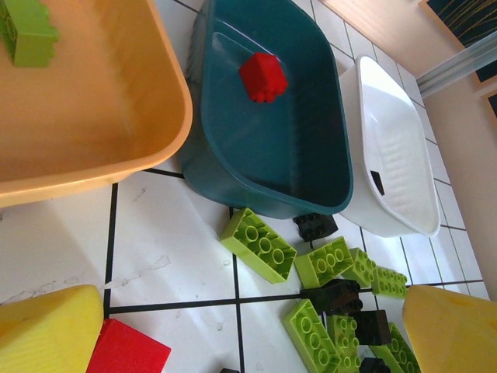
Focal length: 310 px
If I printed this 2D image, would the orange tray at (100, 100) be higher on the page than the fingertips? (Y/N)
Y.
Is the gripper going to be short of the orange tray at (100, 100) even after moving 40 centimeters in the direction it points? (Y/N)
N
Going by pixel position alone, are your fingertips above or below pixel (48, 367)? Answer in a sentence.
In the shot, the fingertips are above pixel (48, 367).
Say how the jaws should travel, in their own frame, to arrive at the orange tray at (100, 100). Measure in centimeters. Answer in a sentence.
The fingertips will meet the orange tray at (100, 100) after a gripper-frame move of 11.1 centimeters to the left, 3.0 centimeters up and 16.2 centimeters forward.
